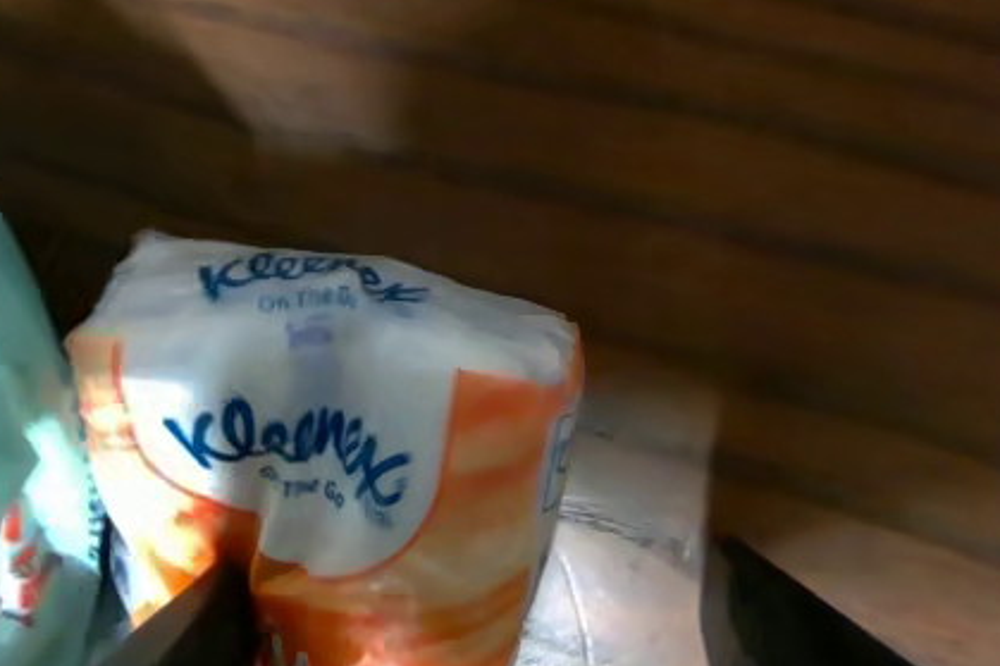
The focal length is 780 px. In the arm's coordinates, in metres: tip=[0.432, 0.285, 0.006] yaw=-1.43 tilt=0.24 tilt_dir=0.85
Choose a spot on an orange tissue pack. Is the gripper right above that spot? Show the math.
Orange tissue pack: at (342, 481)
Spot straight below the gripper: (452, 617)
Error right in the picture ≈ -0.009 m
Error up in the picture ≈ 0.023 m
Picture right, in the arm's axes = (cos(yaw), sin(yaw)) = (cos(-1.43), sin(-1.43)) = (0.140, -0.990)
Picture up, in the arm's axes = (-sin(yaw), cos(yaw)) = (0.990, 0.140)
Move = error right * picture right + error up * picture up = -0.009 * (0.140, -0.990) + 0.023 * (0.990, 0.140) = (0.022, 0.012) m
Goal = tip + move = (0.432, 0.285) + (0.022, 0.012) = (0.454, 0.297) m
Length of the move = sqrt(0.022^2 + 0.012^2) = 0.025 m
Lined up (within 0.02 m)? 0.025 >= 0.02, so no
